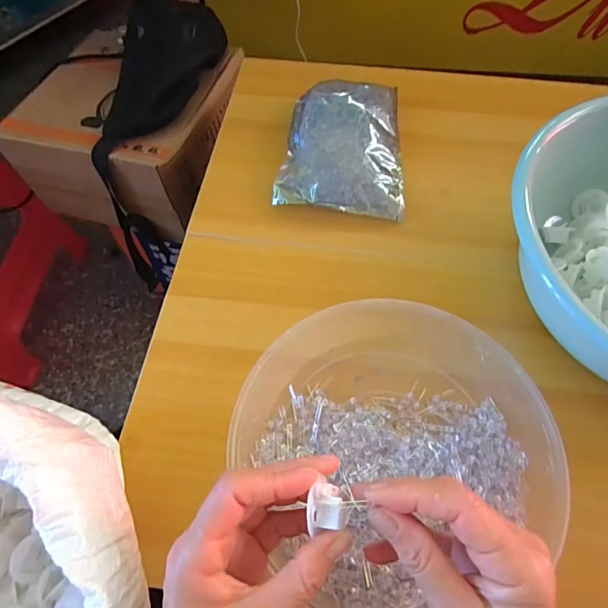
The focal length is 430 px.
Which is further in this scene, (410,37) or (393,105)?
(410,37)

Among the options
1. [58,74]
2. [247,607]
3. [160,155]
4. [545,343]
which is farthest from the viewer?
[58,74]

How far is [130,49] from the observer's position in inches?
25.94

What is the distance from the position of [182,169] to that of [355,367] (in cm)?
39.1

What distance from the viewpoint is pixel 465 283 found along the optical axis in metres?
0.405

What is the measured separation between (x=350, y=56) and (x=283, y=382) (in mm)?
807

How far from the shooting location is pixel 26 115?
60.8 centimetres

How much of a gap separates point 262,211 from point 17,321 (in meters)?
0.680

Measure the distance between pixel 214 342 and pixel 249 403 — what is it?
0.259 feet

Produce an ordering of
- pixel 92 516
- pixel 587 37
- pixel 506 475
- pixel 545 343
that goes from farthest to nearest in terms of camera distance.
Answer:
pixel 587 37, pixel 545 343, pixel 506 475, pixel 92 516

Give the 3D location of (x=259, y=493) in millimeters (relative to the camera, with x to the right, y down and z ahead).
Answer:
(-23, 95, 219)

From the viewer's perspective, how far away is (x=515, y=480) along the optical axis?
12.57 inches

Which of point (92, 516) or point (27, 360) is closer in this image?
point (92, 516)

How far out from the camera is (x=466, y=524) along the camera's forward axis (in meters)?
0.204

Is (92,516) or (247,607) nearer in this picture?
(247,607)

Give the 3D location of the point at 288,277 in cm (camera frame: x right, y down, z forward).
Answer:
(-1.4, -2.5, 40.4)

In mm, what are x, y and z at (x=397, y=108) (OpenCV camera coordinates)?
(109, -228, 508)

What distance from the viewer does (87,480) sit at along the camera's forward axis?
26.6cm

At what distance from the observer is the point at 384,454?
33.0 cm

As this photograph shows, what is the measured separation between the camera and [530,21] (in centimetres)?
80.7

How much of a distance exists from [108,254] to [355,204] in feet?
2.645

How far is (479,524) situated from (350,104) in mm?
432

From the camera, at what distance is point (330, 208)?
0.441 meters
